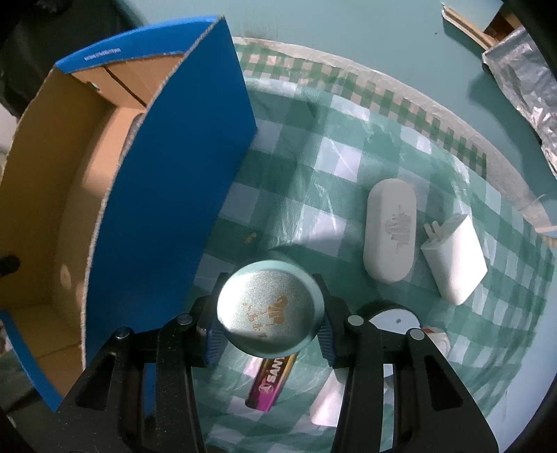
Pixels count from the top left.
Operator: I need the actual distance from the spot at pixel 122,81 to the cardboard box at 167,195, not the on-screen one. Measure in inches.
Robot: 6.0
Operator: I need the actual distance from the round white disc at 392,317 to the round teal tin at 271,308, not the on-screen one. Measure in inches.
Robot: 3.7
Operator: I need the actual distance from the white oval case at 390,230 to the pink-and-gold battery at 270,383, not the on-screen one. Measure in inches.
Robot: 5.9
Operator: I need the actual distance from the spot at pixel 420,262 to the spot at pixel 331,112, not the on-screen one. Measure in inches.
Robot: 5.9
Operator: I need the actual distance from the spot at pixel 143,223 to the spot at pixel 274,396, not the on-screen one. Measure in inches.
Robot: 6.6
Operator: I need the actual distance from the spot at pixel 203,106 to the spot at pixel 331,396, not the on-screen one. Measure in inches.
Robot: 9.0
